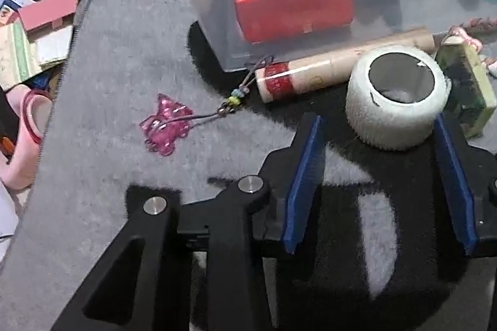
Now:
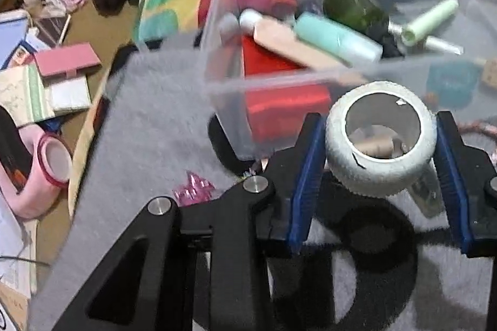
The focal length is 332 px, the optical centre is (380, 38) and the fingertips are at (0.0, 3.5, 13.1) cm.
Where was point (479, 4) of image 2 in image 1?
out of view
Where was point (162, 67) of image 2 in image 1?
out of view
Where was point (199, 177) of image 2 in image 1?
[174, 101]
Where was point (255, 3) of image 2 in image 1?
out of view
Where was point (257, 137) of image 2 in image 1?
[251, 38]
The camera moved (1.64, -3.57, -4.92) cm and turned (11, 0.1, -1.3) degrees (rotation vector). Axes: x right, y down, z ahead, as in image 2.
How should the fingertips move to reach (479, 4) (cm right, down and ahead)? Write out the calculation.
Same point in image 1: out of view, so can't triangulate
Depth ≈ 34.4 cm
Right of the camera ≈ 10.6 cm
Down from the camera ≈ -3.6 cm
From the fingertips = (right, down, depth) - fingertips = (10.6, -3.6, 34.4) - (0.0, 3.5, 13.1) = (10.6, -7.1, 21.3) cm
Is that point where the fingertips would close? no
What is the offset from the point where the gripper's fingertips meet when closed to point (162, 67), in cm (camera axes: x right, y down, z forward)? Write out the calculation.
Same point in image 1: out of view, so can't triangulate
Depth ≈ 24.0 cm
Right of the camera ≈ -18.7 cm
Down from the camera ≈ 2.6 cm
From the fingertips = (right, down, depth) - fingertips = (-18.7, 2.6, 24.0) - (0.0, 3.5, 13.1) = (-18.7, -0.9, 10.9) cm
Is that point where the fingertips would close? no
